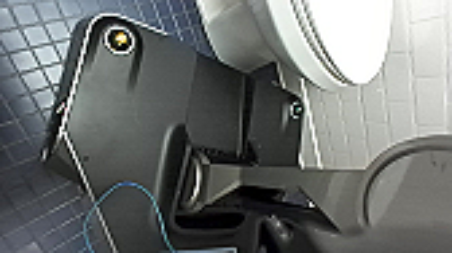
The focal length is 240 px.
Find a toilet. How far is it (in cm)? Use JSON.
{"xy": [321, 36], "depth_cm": 51.8}
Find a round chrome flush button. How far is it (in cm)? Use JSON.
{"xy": [119, 39], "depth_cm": 45.7}
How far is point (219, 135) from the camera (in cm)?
62.9
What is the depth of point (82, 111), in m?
0.428
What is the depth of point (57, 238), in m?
0.687
